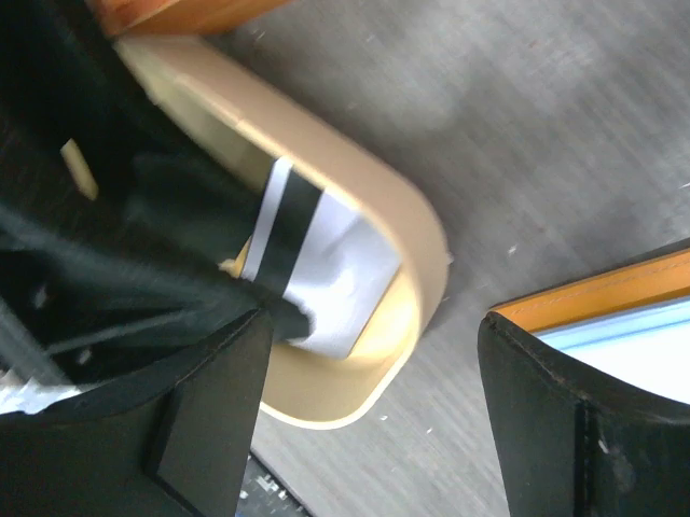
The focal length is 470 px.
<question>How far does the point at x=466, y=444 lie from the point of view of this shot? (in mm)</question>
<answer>209 mm</answer>
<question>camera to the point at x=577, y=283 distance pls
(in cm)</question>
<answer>15.3 cm</answer>
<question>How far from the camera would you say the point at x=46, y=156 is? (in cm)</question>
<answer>11.3 cm</answer>
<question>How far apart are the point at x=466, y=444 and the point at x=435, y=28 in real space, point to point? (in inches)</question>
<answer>6.8 in</answer>
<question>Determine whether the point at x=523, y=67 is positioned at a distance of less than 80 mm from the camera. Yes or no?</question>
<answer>no</answer>
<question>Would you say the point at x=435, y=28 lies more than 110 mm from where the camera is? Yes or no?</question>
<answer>yes</answer>
